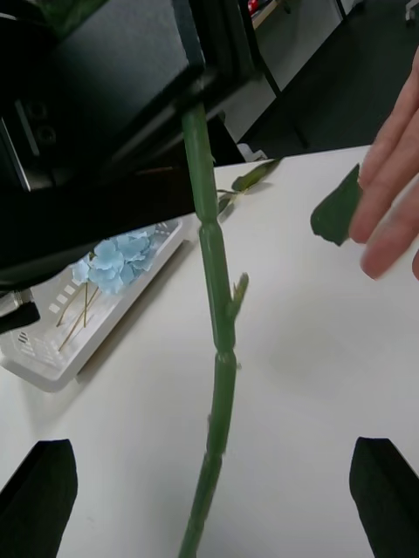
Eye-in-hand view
Query: Camera distance of the surface at (182, 357)? Use a full sentence.
Result: Looking through the camera, the surface at (182, 357) is about 432 mm away.
Query: The surface at (331, 543) — depth? Use a full sentence.
Result: The camera is separated from the surface at (331, 543) by 225 mm.
Query: what's the real distance the surface at (182, 357) to the surface at (82, 428)
Use a full sentence.
Result: The Euclidean distance from the surface at (182, 357) to the surface at (82, 428) measures 179 mm.
